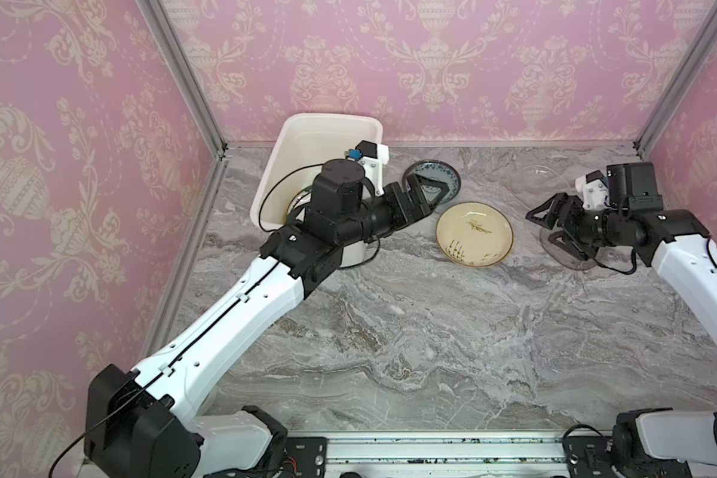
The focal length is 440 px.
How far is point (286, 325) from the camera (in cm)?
91.2
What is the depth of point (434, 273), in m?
0.990
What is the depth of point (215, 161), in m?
1.272
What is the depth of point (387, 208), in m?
0.651
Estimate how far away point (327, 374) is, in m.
0.853
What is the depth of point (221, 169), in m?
1.215
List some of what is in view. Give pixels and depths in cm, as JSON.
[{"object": "beige plate floral pattern", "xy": [475, 233], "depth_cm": 104.5}]
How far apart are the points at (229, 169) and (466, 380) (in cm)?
81.4
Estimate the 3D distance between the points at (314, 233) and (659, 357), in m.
0.731
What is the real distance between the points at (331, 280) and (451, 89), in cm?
55.3
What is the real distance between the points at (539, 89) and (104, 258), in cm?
102.2
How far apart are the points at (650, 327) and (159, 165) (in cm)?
111.3
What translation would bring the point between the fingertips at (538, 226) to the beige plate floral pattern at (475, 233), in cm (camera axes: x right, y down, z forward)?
-8.6, 3.7, 21.5
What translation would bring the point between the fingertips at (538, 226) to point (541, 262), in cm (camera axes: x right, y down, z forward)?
5.6, 9.7, 17.2
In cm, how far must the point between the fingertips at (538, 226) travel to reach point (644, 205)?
22.0
